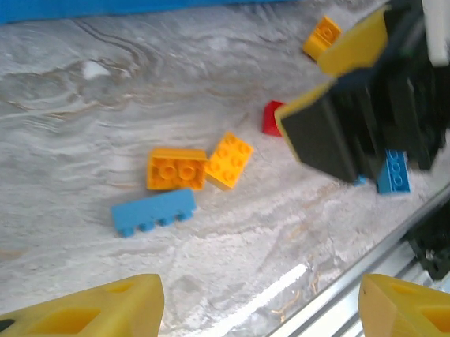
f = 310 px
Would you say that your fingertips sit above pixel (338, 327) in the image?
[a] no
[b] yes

b

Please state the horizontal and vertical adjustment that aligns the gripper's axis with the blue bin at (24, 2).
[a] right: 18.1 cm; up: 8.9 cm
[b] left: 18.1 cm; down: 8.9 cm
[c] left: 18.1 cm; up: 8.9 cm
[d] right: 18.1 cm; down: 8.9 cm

c

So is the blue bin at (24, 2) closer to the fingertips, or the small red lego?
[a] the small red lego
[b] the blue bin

a

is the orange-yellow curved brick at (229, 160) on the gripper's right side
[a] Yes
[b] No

b

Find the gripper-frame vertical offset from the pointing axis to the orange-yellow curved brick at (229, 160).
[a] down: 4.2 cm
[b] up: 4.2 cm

a

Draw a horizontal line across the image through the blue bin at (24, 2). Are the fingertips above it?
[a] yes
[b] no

b

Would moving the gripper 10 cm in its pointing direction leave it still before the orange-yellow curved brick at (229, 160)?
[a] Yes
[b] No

a

